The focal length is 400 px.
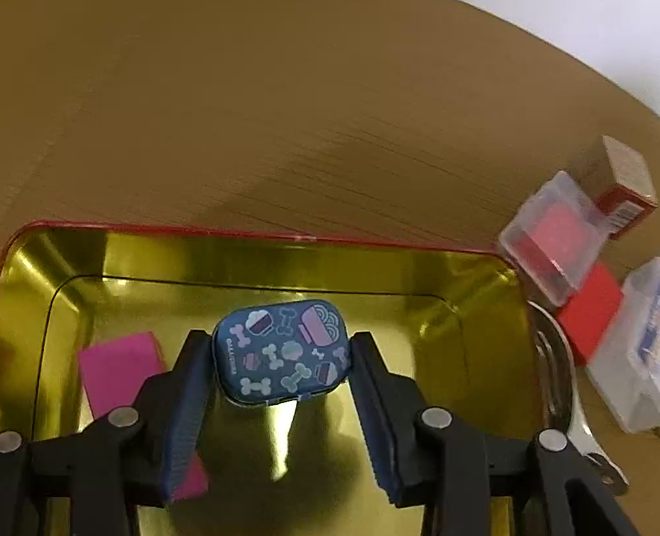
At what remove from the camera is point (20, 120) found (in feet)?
0.58

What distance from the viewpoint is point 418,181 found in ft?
0.70

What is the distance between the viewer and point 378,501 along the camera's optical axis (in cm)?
14.3

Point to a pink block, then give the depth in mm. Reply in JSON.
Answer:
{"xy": [121, 370], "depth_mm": 122}

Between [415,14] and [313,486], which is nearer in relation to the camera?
[313,486]

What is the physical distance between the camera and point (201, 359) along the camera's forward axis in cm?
10.5

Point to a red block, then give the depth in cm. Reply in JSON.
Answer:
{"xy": [591, 312], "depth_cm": 18.5}

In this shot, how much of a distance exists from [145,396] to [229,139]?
0.15m

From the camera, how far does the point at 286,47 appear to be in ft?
0.79

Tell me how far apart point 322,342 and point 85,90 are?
0.692ft

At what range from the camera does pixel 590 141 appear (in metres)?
0.27

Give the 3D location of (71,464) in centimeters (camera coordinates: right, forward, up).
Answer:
(-5.1, 6.2, -4.2)

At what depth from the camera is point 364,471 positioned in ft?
0.48

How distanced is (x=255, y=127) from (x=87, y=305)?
0.421 feet

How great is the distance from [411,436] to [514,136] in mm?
238

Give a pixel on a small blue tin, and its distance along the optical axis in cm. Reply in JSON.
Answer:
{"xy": [281, 351], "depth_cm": 11.2}

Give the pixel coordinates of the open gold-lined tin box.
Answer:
(38, 279)

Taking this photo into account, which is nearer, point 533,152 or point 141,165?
point 141,165

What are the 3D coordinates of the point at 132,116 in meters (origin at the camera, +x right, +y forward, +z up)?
(-0.110, 0.194, 0.085)

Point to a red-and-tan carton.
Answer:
[623,188]

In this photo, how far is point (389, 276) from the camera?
0.15 meters

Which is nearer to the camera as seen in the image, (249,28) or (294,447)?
(294,447)
